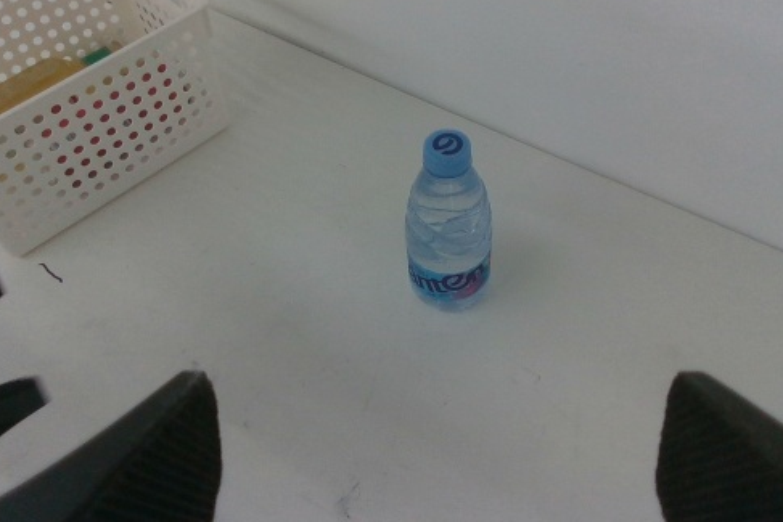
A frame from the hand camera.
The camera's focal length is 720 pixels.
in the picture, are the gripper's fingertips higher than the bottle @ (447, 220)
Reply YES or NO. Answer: NO
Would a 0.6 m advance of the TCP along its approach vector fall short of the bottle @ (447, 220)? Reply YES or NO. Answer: NO
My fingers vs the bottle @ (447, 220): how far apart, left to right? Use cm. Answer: Right 2.6 cm
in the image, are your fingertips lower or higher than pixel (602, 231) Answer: Lower
